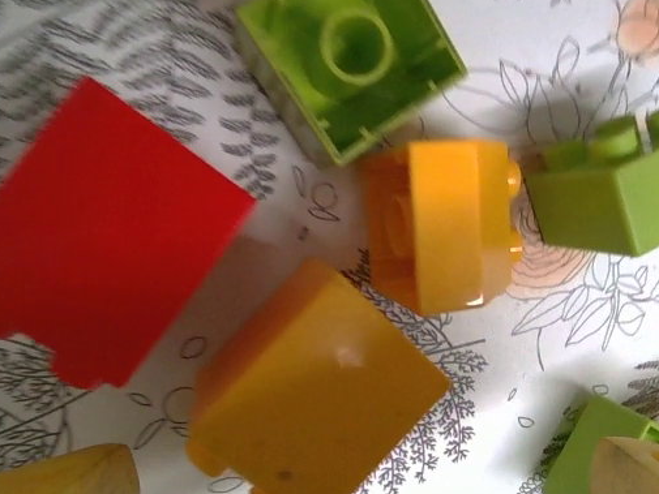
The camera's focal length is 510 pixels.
<question>From the camera's view, is it untrue that the orange lego at (x=316, y=402) is not to the right of the red brick at (x=94, y=232)?
(A) yes
(B) no</question>
<answer>A</answer>
<question>If the robot must leave behind whichever item appears nearer the top of the photo, which of the red brick at (x=94, y=232) or the orange lego at (x=316, y=402) does it take?
(A) the red brick
(B) the orange lego</question>
<answer>B</answer>
<question>Which sits closer to the frame's left border: the orange lego at (x=316, y=402) or the red brick at (x=94, y=232)?
(A) the red brick
(B) the orange lego</question>
<answer>A</answer>
